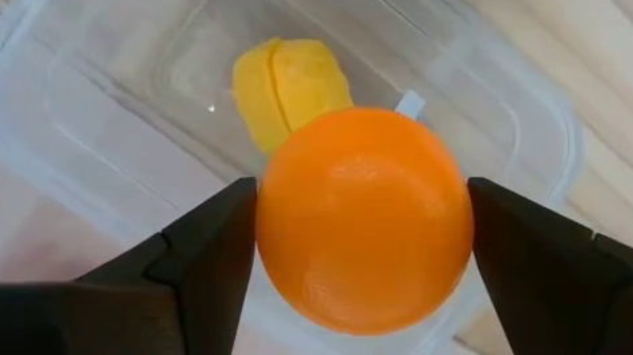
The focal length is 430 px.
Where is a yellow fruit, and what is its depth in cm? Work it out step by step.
Position in the image: (290, 89)
Opposite edges: (239, 114), (334, 57)
Size in pixels = √((334 − 239)² + (114 − 57)²) = 111 px
True size ≈ 4.7 cm
Depth = focal length × true size / size in pixels = 430 × 4.7 / 111 = 18.2 cm
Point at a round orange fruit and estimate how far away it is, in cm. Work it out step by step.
Position in the image: (362, 217)
Opposite edges: (257, 222), (472, 222)
Size in pixels = 472 − 257 = 215 px
True size ≈ 4.7 cm
Depth = focal length × true size / size in pixels = 430 × 4.7 / 215 = 9.4 cm
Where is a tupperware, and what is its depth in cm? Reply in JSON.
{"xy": [41, 79], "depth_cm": 20.5}
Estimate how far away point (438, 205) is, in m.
0.09
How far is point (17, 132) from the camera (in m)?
0.21
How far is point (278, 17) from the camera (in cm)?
21.4
